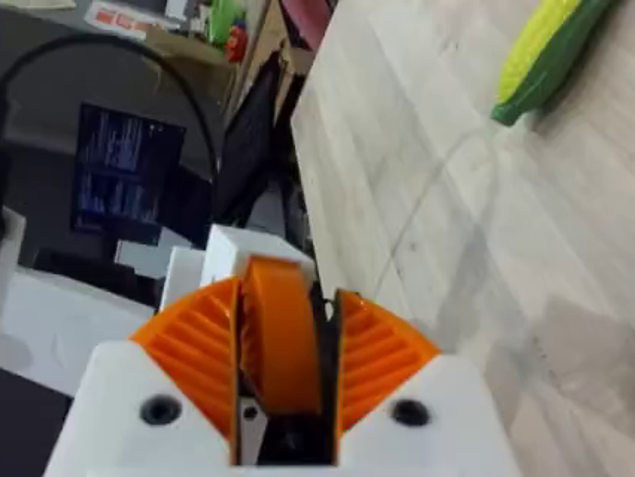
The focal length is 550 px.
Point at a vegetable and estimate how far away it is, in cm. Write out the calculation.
Pixel: (549, 52)
Edges: (516, 37), (571, 71)
Apparent size = √((571 - 516)² + (71 - 37)²) = 65 px
True size ≈ 3.5 cm
Depth = focal length × true size / apparent size = 550 × 3.5 / 65 = 29.6 cm
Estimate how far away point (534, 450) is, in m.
0.28
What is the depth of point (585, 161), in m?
0.29
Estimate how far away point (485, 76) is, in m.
0.39
